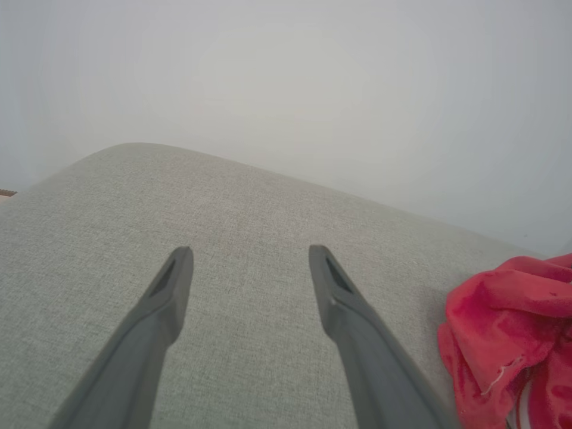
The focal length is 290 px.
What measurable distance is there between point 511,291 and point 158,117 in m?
0.60

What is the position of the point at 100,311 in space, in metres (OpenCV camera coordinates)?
(-0.140, 0.074, 0.206)

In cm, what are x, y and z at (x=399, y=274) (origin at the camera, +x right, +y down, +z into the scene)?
(11.0, 5.8, 29.7)

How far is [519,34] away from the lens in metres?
0.49

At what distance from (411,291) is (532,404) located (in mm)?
111

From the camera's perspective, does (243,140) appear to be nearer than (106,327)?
No

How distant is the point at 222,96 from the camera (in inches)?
21.54

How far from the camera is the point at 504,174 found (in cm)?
64.0

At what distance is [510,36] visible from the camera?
19.58 inches

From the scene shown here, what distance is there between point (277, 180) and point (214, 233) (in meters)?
0.15

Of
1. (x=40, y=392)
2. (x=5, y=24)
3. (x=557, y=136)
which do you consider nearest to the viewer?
(x=40, y=392)

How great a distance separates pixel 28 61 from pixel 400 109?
0.74 meters

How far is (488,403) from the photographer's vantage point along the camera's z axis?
0.622 feet

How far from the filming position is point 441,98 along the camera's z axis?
1.820 ft

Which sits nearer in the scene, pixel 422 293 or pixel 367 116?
pixel 422 293

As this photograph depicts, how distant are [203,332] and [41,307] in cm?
12.6

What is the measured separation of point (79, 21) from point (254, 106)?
35.7 centimetres

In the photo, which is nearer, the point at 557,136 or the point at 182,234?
the point at 182,234

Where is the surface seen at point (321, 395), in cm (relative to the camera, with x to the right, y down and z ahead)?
(2.3, 11.9, 19.5)

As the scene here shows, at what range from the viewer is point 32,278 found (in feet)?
0.71

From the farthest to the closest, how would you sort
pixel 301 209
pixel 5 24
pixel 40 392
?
pixel 5 24 → pixel 301 209 → pixel 40 392

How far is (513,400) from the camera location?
0.19 m

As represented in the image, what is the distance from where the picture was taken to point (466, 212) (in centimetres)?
69.1
